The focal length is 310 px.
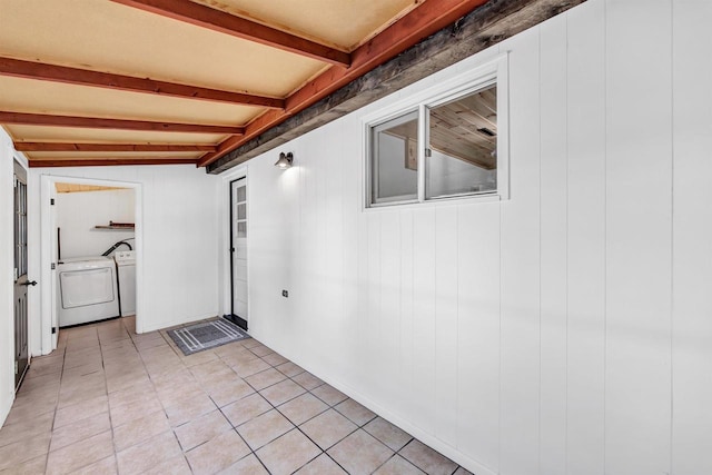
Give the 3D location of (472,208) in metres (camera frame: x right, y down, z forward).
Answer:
(0.68, -0.17, 1.80)

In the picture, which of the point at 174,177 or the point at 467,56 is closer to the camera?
the point at 467,56

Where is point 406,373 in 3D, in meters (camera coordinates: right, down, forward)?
(0.37, 0.98, 2.23)

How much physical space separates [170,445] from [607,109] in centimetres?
317

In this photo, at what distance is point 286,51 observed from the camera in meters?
1.79

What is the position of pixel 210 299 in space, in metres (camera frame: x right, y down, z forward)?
(-2.40, 1.03, 5.09)

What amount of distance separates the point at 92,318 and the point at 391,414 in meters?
5.02

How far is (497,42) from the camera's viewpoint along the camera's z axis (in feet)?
5.43

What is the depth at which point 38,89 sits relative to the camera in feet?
6.59

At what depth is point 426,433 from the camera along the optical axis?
6.86 feet

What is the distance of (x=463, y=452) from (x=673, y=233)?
1.62 m

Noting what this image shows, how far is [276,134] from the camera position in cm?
312

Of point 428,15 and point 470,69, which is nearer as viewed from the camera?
point 428,15

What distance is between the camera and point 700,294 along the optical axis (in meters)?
1.17

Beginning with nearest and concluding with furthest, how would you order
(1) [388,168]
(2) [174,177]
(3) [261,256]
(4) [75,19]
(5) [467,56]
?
1. (4) [75,19]
2. (5) [467,56]
3. (1) [388,168]
4. (3) [261,256]
5. (2) [174,177]

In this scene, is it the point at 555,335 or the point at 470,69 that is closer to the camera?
the point at 555,335

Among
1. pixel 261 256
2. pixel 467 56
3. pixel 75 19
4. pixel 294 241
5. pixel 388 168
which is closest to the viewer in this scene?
pixel 75 19

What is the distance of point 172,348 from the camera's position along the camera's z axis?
3797 millimetres

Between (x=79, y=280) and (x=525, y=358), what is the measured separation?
19.4 feet

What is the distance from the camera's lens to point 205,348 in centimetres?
377

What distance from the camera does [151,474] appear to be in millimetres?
1856

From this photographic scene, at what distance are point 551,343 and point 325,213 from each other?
1992 mm

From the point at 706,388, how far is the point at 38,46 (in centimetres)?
335
